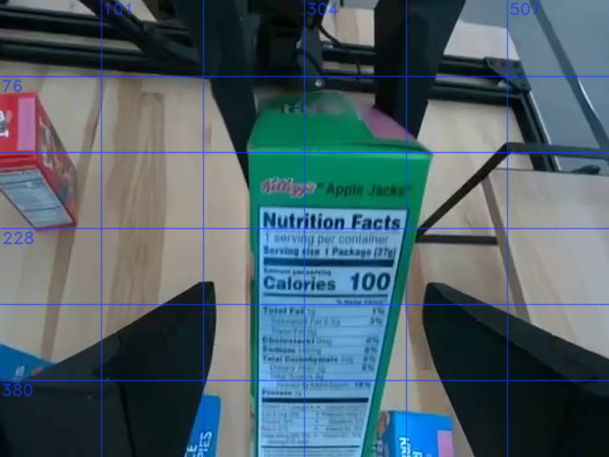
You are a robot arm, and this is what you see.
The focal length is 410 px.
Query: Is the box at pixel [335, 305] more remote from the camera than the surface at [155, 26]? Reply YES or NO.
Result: NO
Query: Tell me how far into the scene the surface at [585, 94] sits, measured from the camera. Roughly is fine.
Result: About 2052 mm
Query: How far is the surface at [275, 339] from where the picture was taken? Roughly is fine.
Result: About 118 mm
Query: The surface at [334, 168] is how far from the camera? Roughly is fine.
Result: About 98 mm
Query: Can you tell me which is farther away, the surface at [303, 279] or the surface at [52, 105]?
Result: The surface at [52, 105]
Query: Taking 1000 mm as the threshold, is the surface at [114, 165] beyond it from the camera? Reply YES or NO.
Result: NO
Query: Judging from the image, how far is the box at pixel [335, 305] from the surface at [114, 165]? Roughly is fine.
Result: About 425 mm
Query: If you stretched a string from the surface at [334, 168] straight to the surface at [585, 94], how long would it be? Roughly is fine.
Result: About 2461 mm
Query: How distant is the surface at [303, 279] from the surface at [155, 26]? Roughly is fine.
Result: About 534 mm
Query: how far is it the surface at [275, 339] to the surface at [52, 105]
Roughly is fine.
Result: About 500 mm
